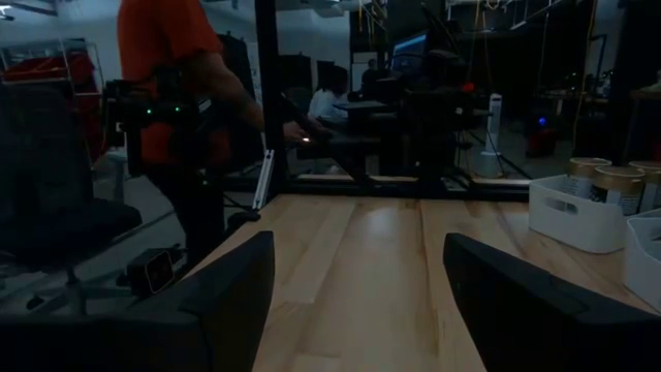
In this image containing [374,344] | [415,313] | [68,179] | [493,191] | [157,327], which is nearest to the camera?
[157,327]

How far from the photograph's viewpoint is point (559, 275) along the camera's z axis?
43.2 cm

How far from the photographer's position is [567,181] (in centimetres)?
60.1

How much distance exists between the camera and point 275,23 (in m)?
0.70

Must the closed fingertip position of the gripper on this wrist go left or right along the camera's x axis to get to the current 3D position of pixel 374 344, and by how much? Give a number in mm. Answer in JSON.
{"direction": "right", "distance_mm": 31}

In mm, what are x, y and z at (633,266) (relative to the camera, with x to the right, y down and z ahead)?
(354, 93, 390)

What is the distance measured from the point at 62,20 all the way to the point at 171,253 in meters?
3.31

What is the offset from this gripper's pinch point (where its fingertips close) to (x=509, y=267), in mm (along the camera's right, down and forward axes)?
(31, 0, -30)

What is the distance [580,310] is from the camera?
0.06 meters

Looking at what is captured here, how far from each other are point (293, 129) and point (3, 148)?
1041 mm

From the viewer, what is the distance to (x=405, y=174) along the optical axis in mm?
1008

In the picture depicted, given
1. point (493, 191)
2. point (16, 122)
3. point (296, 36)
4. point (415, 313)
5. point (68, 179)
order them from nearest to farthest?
point (415, 313), point (493, 191), point (16, 122), point (68, 179), point (296, 36)

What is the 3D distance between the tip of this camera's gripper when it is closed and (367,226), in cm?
49.1

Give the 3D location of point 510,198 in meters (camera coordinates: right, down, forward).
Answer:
(0.379, 0.025, 0.709)

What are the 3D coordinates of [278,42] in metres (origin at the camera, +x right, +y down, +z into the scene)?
(-0.114, -0.304, 0.708)

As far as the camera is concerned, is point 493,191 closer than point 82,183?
Yes

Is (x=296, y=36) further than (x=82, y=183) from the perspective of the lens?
Yes

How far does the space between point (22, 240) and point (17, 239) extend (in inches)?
0.61

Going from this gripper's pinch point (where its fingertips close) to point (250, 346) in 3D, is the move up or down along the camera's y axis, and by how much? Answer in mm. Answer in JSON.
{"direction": "down", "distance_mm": 21}

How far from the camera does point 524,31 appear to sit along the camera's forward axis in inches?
117.82

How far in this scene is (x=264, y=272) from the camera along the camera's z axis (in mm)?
92

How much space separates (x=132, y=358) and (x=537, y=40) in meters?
3.72

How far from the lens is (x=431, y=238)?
1.793ft

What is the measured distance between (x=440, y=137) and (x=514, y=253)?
1.000 ft

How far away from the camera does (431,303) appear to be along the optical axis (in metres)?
0.39

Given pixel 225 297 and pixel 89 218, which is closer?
pixel 225 297

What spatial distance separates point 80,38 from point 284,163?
9.956 ft
